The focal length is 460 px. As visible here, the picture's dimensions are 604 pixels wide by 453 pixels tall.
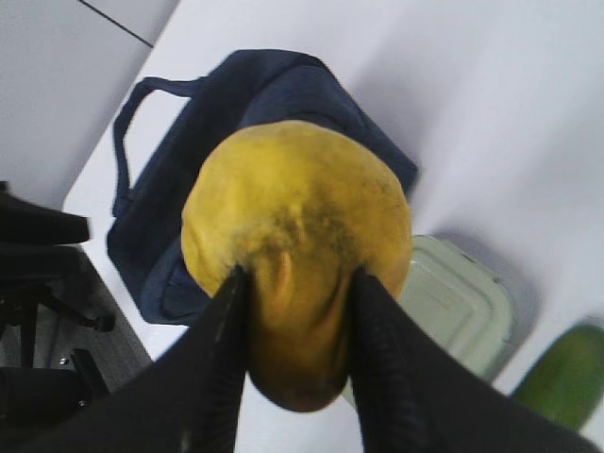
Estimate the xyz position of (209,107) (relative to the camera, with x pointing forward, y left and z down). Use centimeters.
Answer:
(31.9, 6.5, -7.0)

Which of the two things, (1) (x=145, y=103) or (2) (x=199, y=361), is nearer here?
(2) (x=199, y=361)

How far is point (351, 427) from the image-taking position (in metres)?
0.41

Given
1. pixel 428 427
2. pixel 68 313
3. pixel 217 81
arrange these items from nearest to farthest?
pixel 428 427
pixel 217 81
pixel 68 313

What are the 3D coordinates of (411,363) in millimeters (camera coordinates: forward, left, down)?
(78, -18, 26)

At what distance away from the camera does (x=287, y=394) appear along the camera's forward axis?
10.6cm

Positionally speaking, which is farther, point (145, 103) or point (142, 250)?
point (145, 103)

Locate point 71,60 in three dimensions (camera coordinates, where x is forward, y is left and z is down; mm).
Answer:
(703, 350, -223)

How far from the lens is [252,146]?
0.12m

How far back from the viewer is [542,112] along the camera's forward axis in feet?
1.30

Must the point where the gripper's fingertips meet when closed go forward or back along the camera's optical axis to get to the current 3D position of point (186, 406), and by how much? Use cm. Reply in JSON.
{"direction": "back", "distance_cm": 5.4}

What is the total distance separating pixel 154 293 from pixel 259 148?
25.1 cm

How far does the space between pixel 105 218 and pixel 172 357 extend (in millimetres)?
690

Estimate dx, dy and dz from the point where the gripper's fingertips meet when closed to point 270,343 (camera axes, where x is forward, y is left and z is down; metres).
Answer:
(-0.017, 0.006, 0.005)

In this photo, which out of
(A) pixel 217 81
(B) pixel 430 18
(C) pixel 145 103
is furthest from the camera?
(C) pixel 145 103

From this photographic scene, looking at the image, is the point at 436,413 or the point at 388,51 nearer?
the point at 436,413

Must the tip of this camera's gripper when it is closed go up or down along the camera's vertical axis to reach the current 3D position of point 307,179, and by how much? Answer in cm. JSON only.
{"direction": "up", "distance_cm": 3.3}

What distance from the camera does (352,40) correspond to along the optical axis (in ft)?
1.74

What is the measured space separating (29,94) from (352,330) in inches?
29.88

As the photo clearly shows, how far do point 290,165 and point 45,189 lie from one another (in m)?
0.83

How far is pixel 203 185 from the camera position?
0.423ft

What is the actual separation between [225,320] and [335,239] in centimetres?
3.4

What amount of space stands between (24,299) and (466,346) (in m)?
2.02

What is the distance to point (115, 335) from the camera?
1740 mm

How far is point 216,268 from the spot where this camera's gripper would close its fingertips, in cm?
2.4

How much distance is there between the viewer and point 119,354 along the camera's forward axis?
1.70 metres

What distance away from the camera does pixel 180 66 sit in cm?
70.5
